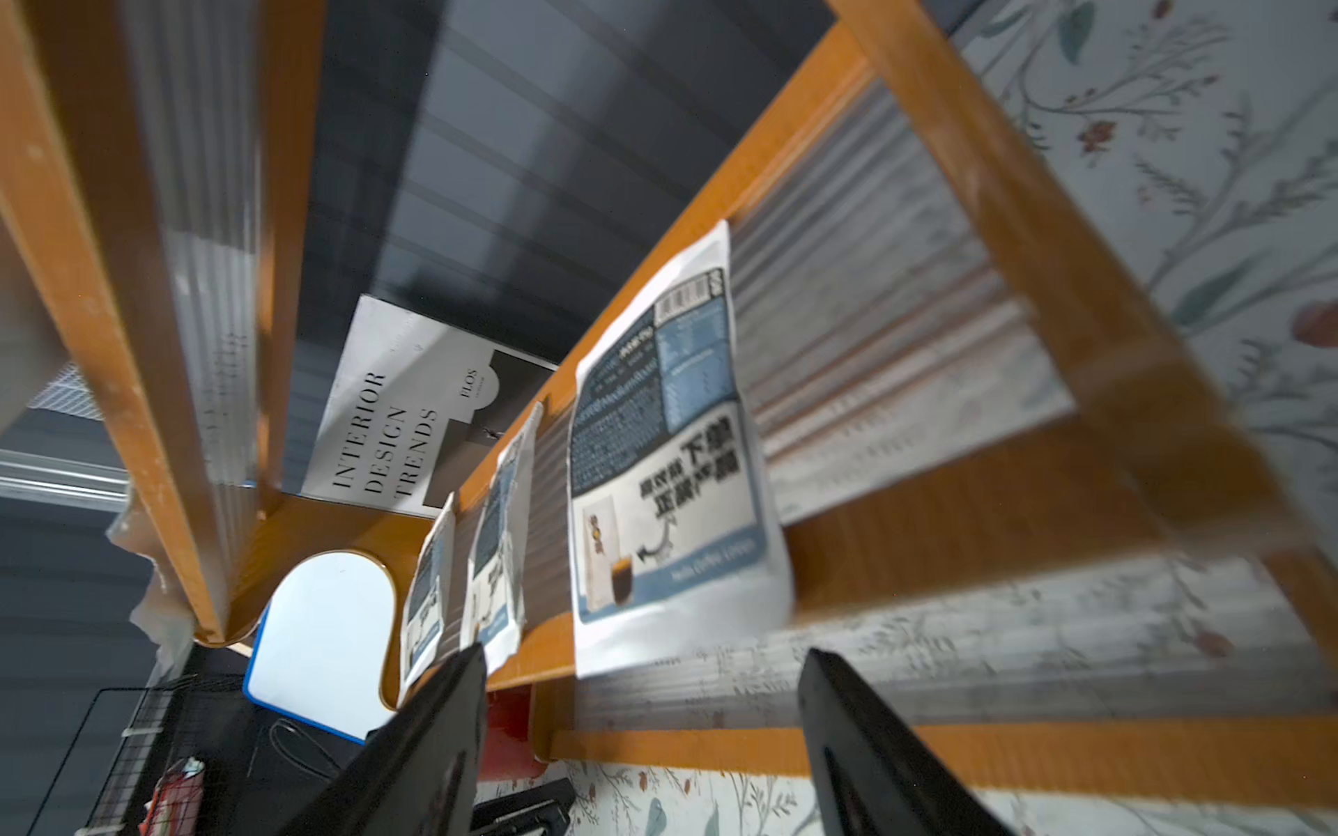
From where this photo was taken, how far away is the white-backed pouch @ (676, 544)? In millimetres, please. It's roughly 134 millimetres from the lens.
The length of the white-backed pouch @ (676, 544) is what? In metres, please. 0.120 metres or so.
